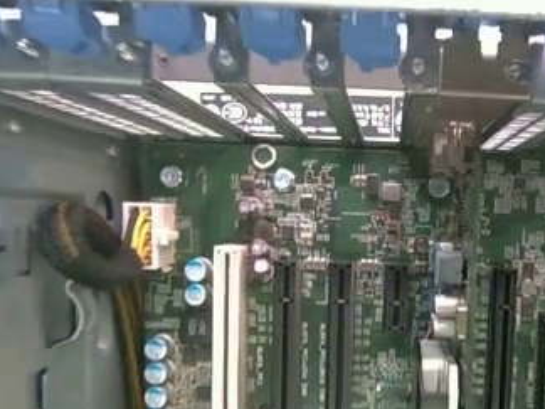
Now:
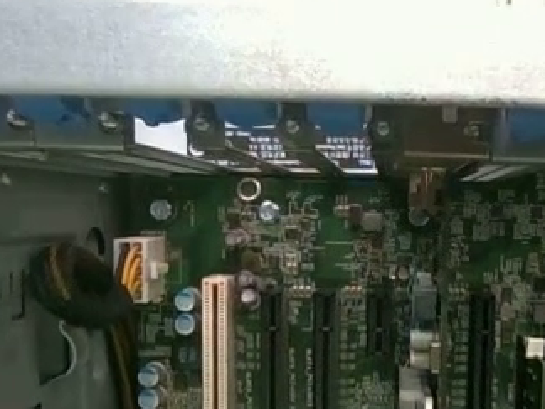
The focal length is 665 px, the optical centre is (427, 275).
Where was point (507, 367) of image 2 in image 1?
[527, 346]
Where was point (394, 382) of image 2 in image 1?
[412, 357]
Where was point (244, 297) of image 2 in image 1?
[257, 267]
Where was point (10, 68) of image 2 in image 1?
out of view
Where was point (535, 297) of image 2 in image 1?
out of view
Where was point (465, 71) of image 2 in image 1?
out of view
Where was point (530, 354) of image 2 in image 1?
out of view
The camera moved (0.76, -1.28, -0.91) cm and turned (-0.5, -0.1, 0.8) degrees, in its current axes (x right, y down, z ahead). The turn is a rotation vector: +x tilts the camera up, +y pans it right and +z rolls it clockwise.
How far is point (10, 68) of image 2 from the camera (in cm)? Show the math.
Match in image 1: out of view, so can't triangulate
Depth ≈ 10.6 cm
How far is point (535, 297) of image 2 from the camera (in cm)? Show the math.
Match in image 1: out of view, so can't triangulate
Depth ≈ 26.6 cm
